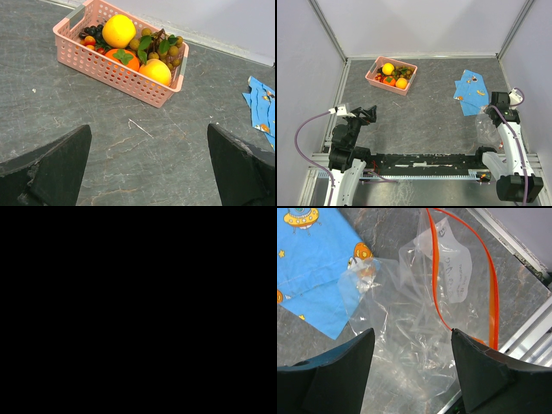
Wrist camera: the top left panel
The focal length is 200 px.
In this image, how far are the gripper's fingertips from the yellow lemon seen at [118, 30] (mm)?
385 mm
